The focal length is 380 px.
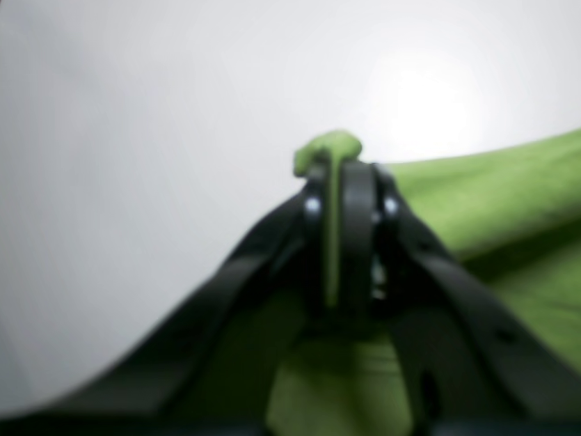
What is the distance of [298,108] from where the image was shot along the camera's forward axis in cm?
21.2

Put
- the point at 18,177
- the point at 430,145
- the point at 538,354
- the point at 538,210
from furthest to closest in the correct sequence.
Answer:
the point at 18,177 → the point at 430,145 → the point at 538,210 → the point at 538,354

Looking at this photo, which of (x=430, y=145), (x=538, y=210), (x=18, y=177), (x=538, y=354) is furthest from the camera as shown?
(x=18, y=177)

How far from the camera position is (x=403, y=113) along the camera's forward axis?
0.631 feet

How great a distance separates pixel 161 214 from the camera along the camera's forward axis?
223 millimetres

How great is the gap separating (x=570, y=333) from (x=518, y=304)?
2.2 centimetres

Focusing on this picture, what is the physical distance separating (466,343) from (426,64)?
176mm

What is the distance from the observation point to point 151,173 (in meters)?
0.231

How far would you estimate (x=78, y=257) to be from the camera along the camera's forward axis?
9.16 inches

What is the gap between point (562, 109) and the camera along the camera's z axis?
0.168 metres

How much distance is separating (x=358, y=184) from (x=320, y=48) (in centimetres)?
14.6

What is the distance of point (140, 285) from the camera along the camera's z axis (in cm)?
21.6

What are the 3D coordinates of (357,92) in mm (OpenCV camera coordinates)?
(37, -68, 203)

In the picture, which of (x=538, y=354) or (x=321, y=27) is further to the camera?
(x=321, y=27)

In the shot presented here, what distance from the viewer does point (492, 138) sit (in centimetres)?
17.5

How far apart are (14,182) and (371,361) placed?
244 mm

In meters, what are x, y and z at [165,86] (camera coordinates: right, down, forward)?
(-0.075, -0.080, 0.243)

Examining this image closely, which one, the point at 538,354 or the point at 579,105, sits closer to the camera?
the point at 538,354

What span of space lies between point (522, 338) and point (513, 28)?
191mm

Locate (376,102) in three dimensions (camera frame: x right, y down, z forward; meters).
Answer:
(0.046, -0.062, 0.198)

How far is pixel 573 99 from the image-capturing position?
0.548 feet

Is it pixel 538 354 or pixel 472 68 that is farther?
pixel 472 68

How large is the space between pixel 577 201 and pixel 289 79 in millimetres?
158
